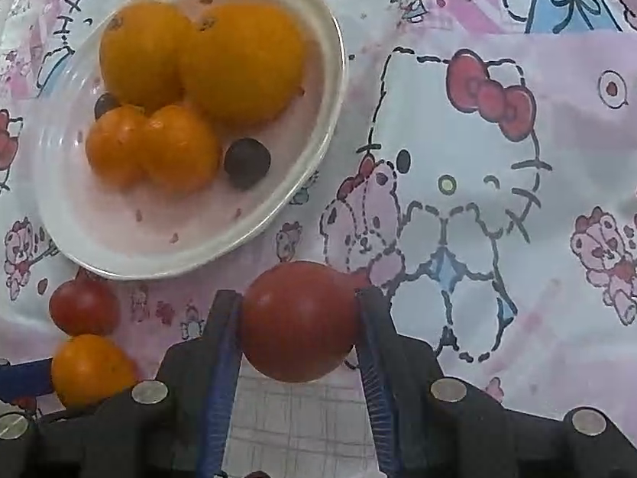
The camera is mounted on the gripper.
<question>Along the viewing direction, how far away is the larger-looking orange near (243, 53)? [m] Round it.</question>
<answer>Around 0.21 meters.</answer>
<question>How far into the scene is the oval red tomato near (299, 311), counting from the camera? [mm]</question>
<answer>The oval red tomato near (299, 311) sits about 112 millimeters away.</answer>
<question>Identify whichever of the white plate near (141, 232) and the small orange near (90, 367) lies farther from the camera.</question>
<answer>The white plate, I'd say.</answer>
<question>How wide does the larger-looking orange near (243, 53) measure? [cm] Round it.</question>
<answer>6 centimeters or so.</answer>
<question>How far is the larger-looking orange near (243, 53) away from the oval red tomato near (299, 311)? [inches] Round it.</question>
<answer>The distance is about 5 inches.</answer>
